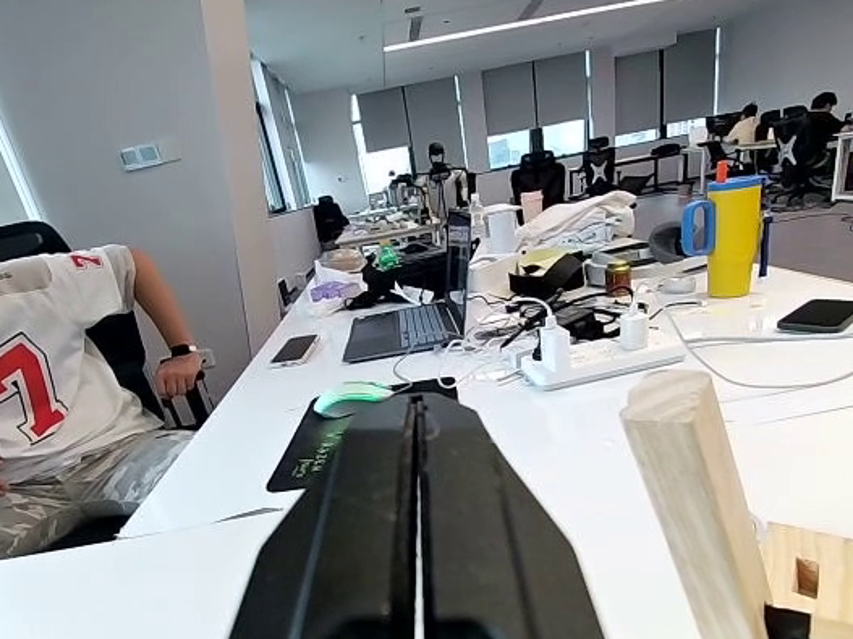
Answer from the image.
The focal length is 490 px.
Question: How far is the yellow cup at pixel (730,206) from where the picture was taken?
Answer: 85.7 centimeters

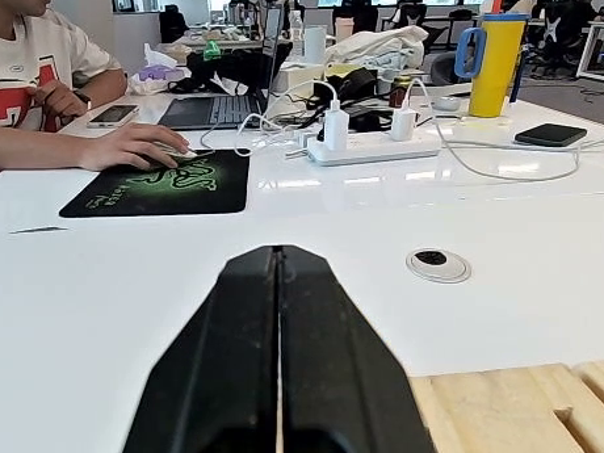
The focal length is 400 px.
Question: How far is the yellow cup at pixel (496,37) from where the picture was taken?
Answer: 82.5 centimeters

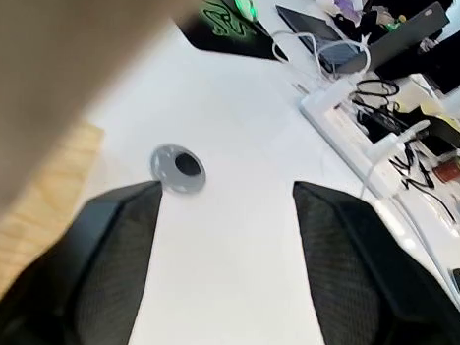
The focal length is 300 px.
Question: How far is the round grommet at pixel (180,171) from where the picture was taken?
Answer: 27.5 centimeters

